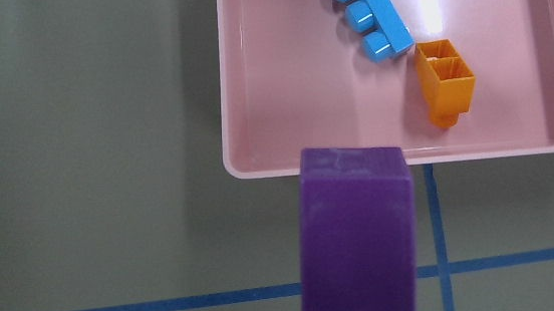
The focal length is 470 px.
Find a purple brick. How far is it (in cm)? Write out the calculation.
Position in the image: (359, 236)
Opposite edges: (300, 241), (414, 241)
Size in the image = 414 − 300 = 114 px
Actual size ≈ 3.2 cm
Depth = focal length × actual size ÷ size in the image = 470 × 3.2 ÷ 114 = 13.2 cm
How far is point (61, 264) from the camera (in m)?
0.390
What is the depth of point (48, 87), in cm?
41.1
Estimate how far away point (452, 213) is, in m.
0.422
